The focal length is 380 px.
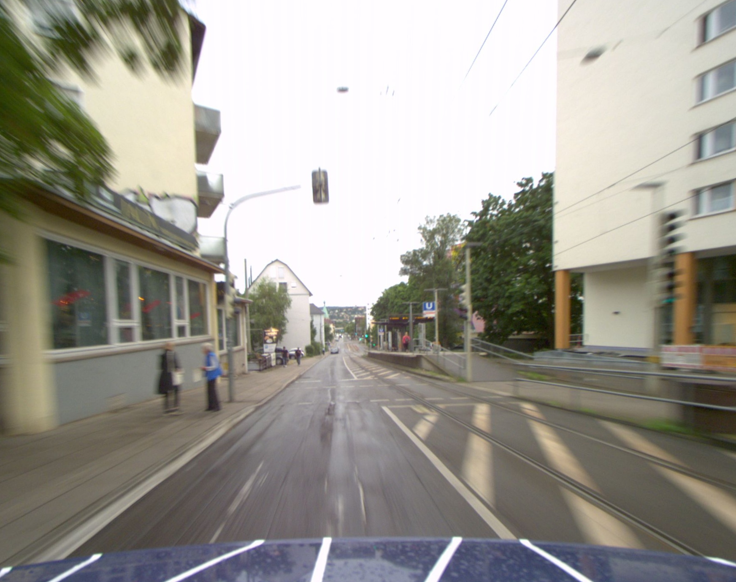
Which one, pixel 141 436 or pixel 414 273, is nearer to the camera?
pixel 141 436

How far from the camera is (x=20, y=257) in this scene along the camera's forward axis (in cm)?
586

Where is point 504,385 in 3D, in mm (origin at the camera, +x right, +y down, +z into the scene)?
(5240, 3753, 15300)

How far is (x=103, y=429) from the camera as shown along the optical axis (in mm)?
6781

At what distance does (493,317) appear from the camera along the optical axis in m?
43.4

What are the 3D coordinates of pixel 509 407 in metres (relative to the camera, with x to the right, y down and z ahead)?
(3.59, 3.04, 10.06)

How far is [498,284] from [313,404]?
96.4 ft

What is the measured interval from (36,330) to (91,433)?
2085 millimetres

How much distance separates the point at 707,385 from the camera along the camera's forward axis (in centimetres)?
1412

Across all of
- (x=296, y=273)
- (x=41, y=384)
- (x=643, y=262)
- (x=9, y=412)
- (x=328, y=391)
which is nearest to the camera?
(x=9, y=412)

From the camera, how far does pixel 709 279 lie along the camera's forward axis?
75.6 ft

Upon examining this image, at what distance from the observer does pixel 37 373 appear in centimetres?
589

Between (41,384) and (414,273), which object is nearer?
(41,384)

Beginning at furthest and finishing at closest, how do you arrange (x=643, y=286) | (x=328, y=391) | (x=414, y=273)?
(x=414, y=273), (x=643, y=286), (x=328, y=391)

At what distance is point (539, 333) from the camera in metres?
46.3

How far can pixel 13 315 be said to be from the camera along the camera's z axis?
566 centimetres

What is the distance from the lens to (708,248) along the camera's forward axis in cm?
2061

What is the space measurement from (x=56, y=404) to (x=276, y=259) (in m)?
61.8

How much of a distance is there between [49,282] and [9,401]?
8.50 ft

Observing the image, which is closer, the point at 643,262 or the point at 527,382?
the point at 527,382

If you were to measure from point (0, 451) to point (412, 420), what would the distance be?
7.51 metres

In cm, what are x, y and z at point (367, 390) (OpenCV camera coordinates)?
(-10, 386, 1455)

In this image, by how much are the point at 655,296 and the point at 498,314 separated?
30.4 metres
